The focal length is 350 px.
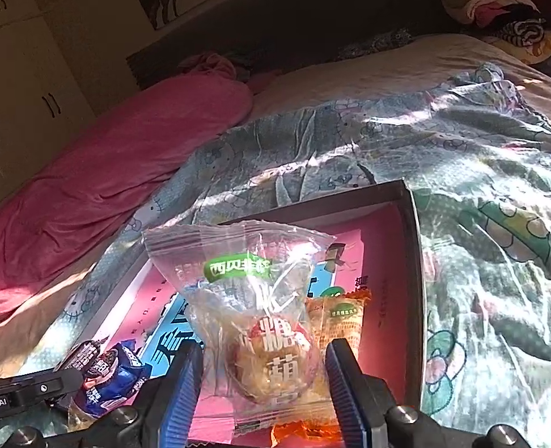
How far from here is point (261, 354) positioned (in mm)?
94

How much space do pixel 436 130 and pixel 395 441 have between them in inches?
18.75

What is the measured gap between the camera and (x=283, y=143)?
595 mm

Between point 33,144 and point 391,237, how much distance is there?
277.1 cm

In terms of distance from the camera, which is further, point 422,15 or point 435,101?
point 422,15

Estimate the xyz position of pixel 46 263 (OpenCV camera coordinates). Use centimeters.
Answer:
(-47.2, 7.2, 60.5)

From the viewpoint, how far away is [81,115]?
2.567 meters

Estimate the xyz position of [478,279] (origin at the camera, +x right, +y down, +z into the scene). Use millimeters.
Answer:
(132, 33, 196)

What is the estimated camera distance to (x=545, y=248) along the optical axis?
0.179 metres

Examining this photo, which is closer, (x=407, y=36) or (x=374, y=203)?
(x=374, y=203)

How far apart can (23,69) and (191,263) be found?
3.096 m

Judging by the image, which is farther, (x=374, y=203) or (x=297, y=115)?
(x=297, y=115)

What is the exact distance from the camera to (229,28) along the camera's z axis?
196.7 centimetres

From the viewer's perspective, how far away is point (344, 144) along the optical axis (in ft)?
1.705

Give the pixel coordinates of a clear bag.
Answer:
(265, 315)

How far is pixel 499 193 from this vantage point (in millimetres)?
270

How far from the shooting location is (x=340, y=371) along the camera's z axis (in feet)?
0.300

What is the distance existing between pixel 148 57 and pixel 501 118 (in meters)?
2.485
